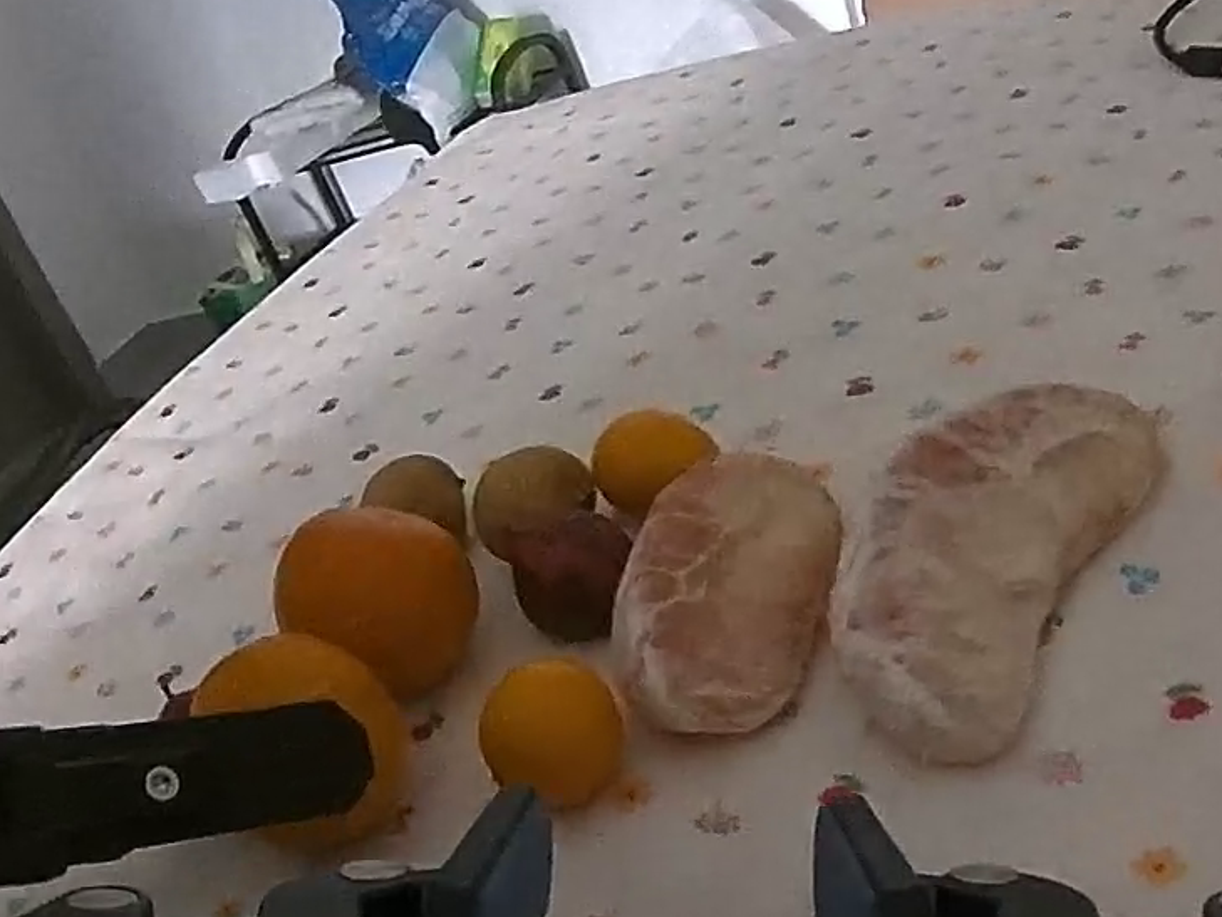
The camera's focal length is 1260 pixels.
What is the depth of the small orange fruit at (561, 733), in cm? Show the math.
Real span ≈ 2.5 cm
Edge pixels: (486, 700), (621, 759)
Span in the image = √((621 − 486)² + (759 − 700)²) = 147 px
Distance = focal length × real span / span in the image = 1260 × 2.5 / 147 = 21.4 cm
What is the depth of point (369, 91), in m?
1.876
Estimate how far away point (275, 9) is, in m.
2.019
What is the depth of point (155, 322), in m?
2.652
